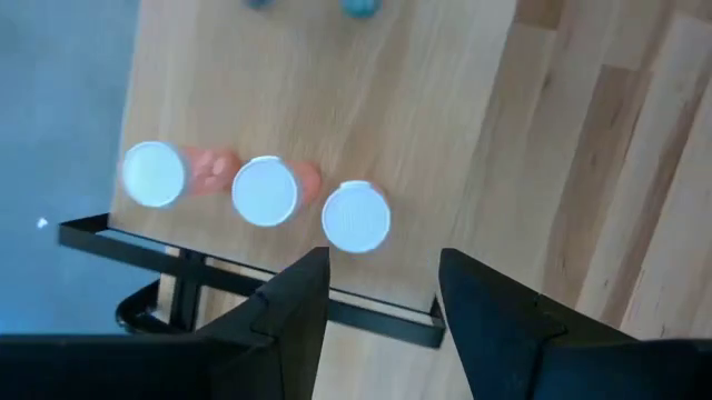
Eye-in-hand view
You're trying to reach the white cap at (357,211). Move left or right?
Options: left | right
left
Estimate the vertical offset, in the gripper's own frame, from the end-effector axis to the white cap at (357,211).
Up by 0.5cm.
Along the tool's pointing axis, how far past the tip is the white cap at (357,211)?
3.1cm.
